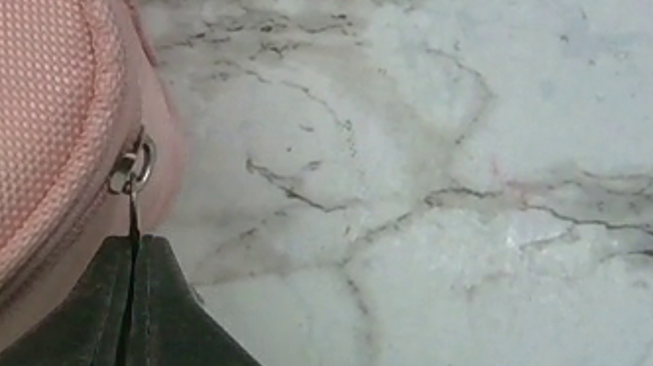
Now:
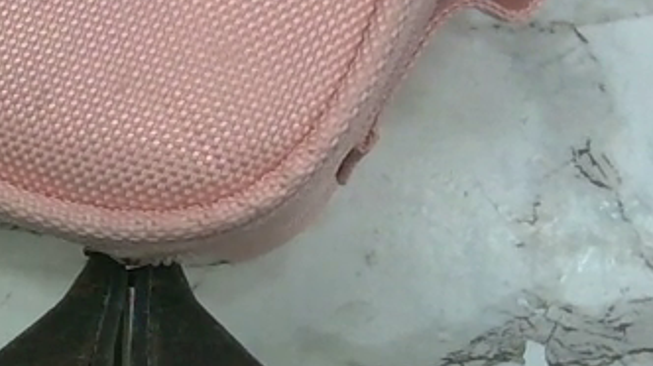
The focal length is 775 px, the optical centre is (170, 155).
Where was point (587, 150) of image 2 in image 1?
out of view
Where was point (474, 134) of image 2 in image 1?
out of view
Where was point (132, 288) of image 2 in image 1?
on the gripper
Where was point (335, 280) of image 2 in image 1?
out of view
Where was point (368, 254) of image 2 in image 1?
out of view
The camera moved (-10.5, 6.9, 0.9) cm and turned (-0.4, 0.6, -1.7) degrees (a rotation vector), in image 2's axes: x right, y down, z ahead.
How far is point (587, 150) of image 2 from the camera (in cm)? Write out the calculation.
In image 1: out of view, so can't triangulate
Estimated depth ≈ 19.8 cm
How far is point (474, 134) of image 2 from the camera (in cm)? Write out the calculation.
In image 1: out of view, so can't triangulate
Estimated depth ≈ 20.2 cm
